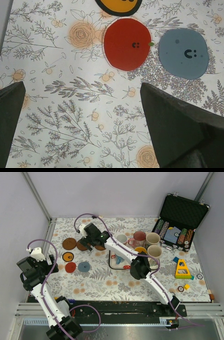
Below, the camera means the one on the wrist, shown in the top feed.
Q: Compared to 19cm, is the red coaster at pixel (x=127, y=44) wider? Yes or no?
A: No
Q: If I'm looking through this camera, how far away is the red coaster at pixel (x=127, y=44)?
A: It's about 32.1cm away.
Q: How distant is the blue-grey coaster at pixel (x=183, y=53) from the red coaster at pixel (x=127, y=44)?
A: Best guess: 9.4cm.
